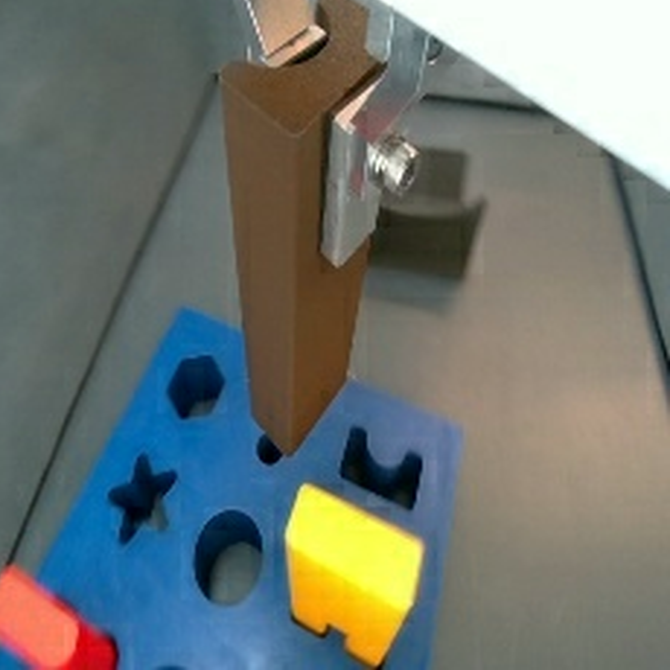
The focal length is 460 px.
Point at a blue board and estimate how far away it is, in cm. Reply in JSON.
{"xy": [144, 586], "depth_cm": 27.4}
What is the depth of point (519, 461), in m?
0.352
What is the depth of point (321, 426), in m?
0.319
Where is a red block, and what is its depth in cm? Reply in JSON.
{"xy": [18, 613], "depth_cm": 22.2}
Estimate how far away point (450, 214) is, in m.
0.400
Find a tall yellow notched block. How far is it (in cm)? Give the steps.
Pixel: (356, 572)
Opposite edges: (287, 548), (409, 609)
Size in the image = √((409 − 287)² + (609 − 548)²) = 136 px
Actual size ≈ 5.1 cm
Depth = focal length × actual size ÷ size in the image = 460 × 5.1 ÷ 136 = 17.2 cm
